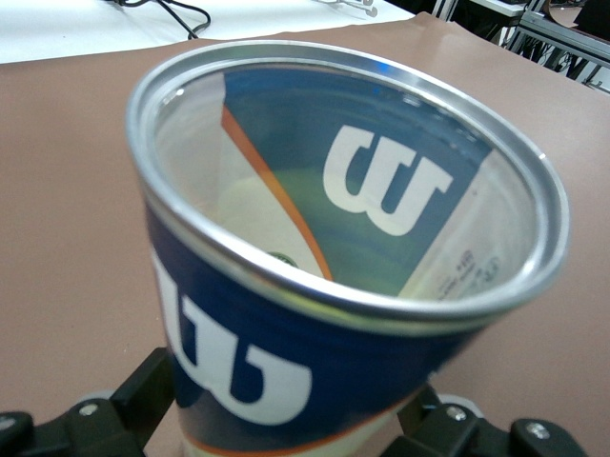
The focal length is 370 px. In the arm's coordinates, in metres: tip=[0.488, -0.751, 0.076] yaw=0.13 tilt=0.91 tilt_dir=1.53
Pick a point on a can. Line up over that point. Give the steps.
Can: at (350, 216)
Spot straight below the gripper: (264, 430)
Error right in the picture ≈ 0.016 m
Error up in the picture ≈ 0.037 m
Picture right, in the arm's axes = (cos(yaw), sin(yaw)) = (cos(0.13), sin(0.13)) = (0.992, 0.130)
Picture up, in the arm's axes = (-sin(yaw), cos(yaw)) = (-0.130, 0.992)
Move = error right · picture right + error up · picture up = 0.016 · (0.992, 0.130) + 0.037 · (-0.130, 0.992) = (0.011, 0.039) m
New position = tip + move = (0.488, -0.751) + (0.011, 0.039) = (0.499, -0.712) m
Distance to move = √(0.011² + 0.039²) = 0.041 m
Lined up to begin with (within 0.02 m)? 0.041 ≥ 0.02, so no
